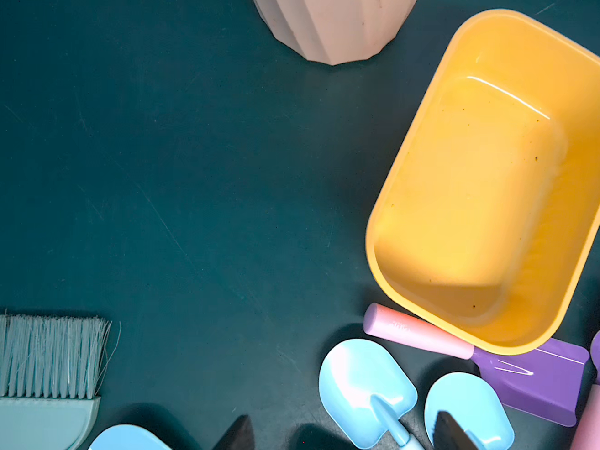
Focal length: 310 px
The forward offset of the pointed blue shovel seen at (365, 387) from the gripper's fingertips along the tool axis is 12 centimetres.
For the fingertips to be even with the yellow box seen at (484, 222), the arm must advance 21 centimetres.
The lateral shift required before the jaws line up with the yellow box is 13 centimetres to the right.
